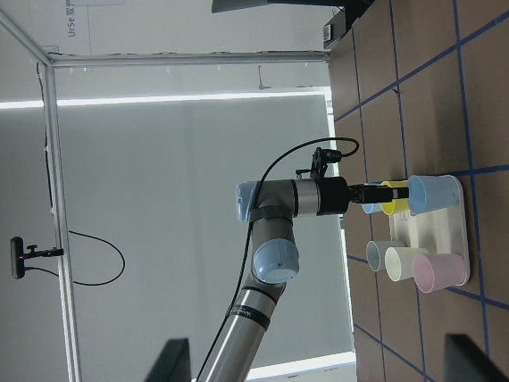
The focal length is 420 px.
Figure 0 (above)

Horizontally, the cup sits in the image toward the right.
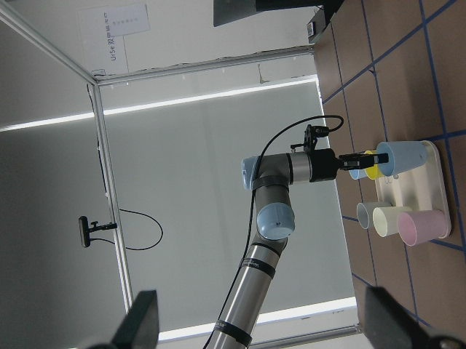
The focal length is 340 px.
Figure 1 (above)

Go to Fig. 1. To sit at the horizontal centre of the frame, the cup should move left.
